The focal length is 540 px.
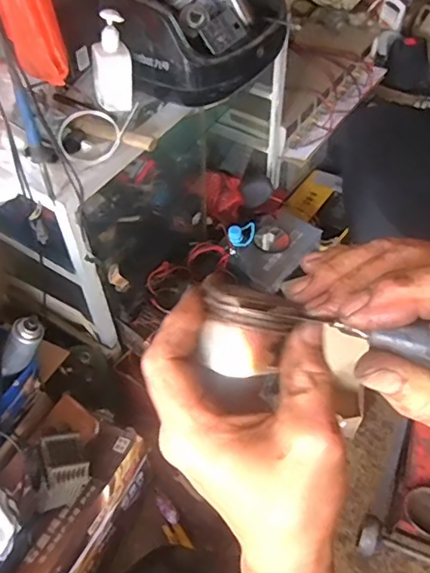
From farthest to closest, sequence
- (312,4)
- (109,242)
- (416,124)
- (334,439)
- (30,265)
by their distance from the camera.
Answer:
1. (312,4)
2. (416,124)
3. (109,242)
4. (30,265)
5. (334,439)

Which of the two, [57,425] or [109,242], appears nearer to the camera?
[57,425]

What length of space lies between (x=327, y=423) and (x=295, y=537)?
0.172 ft

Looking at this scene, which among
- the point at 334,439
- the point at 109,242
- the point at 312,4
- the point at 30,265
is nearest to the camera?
the point at 334,439

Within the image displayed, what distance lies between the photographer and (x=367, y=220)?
145.8cm

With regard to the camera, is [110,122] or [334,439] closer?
[334,439]

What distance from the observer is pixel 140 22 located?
98.1cm

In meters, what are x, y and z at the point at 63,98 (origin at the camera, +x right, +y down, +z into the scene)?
(-0.291, -0.363, 1.024)

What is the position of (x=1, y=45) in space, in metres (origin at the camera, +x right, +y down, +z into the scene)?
(-0.296, -0.333, 0.732)

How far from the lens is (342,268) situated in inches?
9.34

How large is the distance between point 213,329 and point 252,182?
52.79 inches

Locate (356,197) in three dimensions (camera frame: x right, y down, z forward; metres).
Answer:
(0.379, -0.239, 1.448)

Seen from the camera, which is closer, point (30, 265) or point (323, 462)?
point (323, 462)

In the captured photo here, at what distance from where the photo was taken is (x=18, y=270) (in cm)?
121.6

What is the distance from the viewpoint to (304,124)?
161.8 centimetres

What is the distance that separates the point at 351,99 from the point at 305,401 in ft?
5.322

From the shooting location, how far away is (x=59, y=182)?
878 millimetres

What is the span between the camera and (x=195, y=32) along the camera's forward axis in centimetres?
100.9

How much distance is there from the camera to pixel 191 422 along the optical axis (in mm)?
243

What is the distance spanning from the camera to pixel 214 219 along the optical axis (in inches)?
61.55

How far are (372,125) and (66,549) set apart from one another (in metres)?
1.245

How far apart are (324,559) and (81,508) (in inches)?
31.85

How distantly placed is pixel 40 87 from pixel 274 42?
46.7 centimetres
